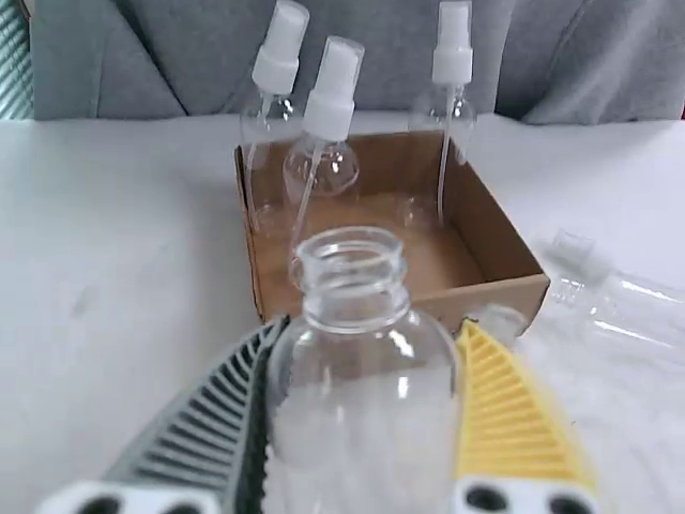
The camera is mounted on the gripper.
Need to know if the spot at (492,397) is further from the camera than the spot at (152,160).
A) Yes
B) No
B) No
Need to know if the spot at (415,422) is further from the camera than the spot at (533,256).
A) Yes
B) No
B) No
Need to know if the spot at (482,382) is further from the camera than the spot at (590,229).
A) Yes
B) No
B) No
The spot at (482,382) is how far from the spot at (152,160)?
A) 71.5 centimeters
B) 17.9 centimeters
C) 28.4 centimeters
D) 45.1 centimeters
D) 45.1 centimeters
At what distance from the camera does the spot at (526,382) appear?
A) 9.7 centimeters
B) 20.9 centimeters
A) 9.7 centimeters
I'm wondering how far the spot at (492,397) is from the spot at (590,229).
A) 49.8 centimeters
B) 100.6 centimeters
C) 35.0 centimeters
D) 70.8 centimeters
C) 35.0 centimeters
